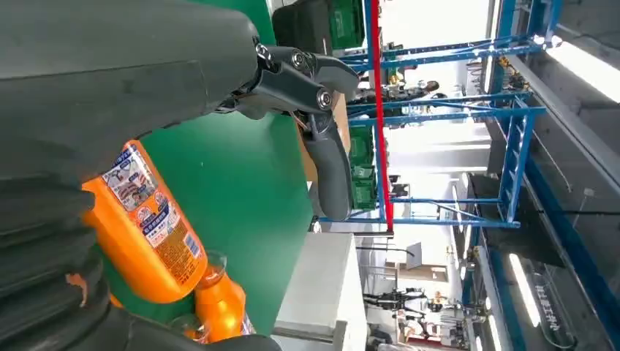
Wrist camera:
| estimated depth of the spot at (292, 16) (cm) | 69.1 |
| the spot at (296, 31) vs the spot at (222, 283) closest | spot at (222, 283) |
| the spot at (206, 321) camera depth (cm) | 41.4 |
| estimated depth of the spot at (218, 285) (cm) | 42.9 |
